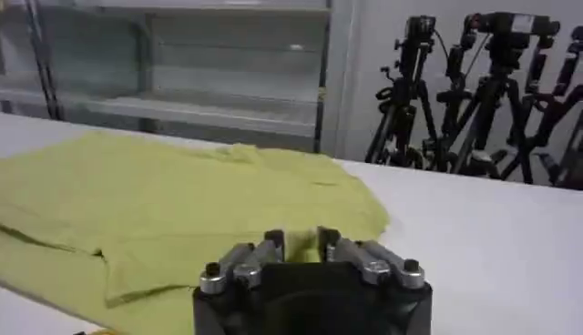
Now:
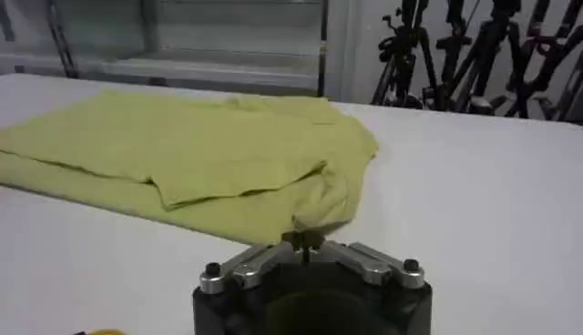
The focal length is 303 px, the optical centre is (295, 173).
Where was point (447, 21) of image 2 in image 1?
[446, 75]
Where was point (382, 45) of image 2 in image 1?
[380, 95]
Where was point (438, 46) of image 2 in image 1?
[438, 100]
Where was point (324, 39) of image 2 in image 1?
[323, 86]
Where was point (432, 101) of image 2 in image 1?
[432, 153]
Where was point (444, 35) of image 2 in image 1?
[443, 88]
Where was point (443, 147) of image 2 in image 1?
[469, 224]
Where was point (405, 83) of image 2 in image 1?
[405, 134]
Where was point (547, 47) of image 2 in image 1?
[545, 104]
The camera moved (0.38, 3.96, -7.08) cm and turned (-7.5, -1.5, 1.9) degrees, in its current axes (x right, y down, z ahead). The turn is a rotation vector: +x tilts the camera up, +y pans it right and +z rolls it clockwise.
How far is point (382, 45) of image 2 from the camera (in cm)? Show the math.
Same point in image 1: (380, 95)
Lens distortion: small
With the camera's turn undone = (380, 95) rotated by (7.5, 1.5, -1.9) degrees = (389, 47)
Parallax in x = 389 - 382 = 7 px, too small to triangulate
Depth by eye ≈ 116.8 cm
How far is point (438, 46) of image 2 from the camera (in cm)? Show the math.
Same point in image 1: (438, 100)
Lens distortion: small
With the camera's turn undone = (438, 100) rotated by (7.5, 1.5, -1.9) degrees = (451, 50)
Parallax in x = 451 - 438 = 13 px
Pixels from centre = 451 - 295 = 156 px
Depth = (focal length × move right - pixels from centre × move ahead) / parallax = (303 × 0.38 - 156 × (-7.08)) / 13 = (115.14 - (-1104.48)) / 13 = 1219.62 / 13 = 93.8 cm
